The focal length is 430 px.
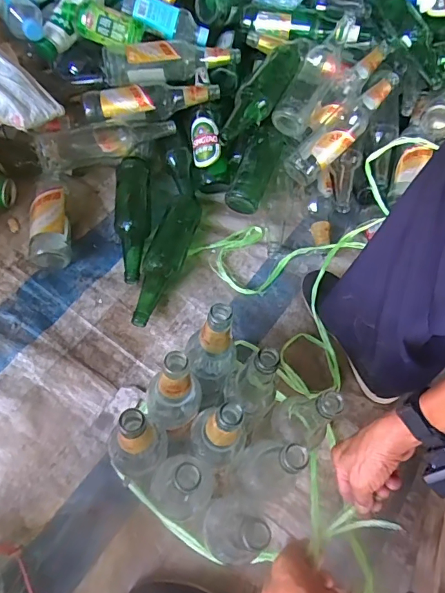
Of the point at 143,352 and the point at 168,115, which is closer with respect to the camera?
the point at 143,352

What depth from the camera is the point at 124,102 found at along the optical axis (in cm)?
81.6

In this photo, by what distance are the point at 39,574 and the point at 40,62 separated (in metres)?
0.91

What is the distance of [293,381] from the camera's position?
69.6cm

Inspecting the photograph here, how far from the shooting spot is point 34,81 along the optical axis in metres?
0.74

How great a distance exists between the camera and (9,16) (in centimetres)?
81.5

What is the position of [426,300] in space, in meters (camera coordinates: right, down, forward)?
(0.243, 0.004, 0.514)

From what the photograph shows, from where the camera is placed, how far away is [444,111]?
2.671 feet

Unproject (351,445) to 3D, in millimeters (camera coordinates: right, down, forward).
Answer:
(151, 175, 508)

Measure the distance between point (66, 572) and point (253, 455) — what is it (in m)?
0.30

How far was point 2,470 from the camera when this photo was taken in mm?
610

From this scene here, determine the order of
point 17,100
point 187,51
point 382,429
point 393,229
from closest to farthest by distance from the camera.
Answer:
1. point 382,429
2. point 393,229
3. point 17,100
4. point 187,51

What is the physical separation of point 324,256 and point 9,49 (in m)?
0.74

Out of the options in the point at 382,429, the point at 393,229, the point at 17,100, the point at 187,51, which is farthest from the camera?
the point at 187,51

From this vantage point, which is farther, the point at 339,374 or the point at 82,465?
the point at 339,374

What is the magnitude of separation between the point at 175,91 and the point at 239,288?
41.4cm

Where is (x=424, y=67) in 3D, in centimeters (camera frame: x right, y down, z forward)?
(38.9, -44.2, 83.4)

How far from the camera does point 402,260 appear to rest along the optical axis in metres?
0.53

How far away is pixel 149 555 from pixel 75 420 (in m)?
0.22

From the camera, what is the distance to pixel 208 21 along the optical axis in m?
0.94

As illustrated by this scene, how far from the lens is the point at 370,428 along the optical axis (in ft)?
1.58

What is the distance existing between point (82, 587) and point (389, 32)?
1.09 m
